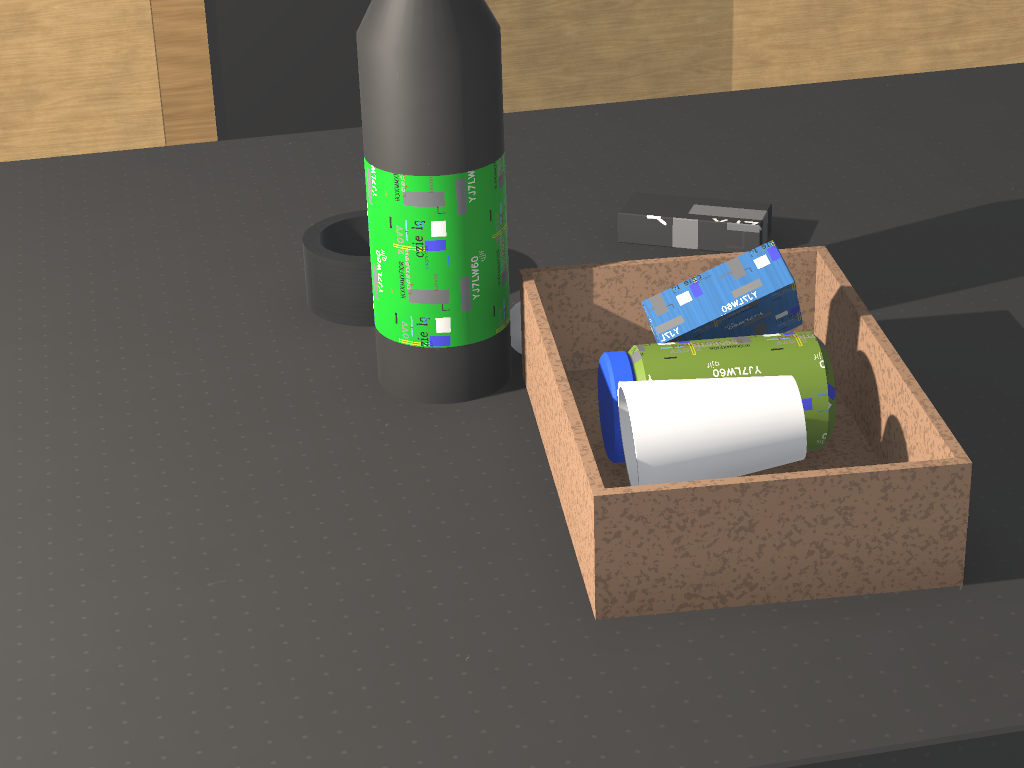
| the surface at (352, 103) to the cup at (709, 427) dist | 1.81 meters |
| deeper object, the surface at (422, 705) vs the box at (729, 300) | The box at (729, 300) |
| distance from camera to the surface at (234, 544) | 1.19 meters |
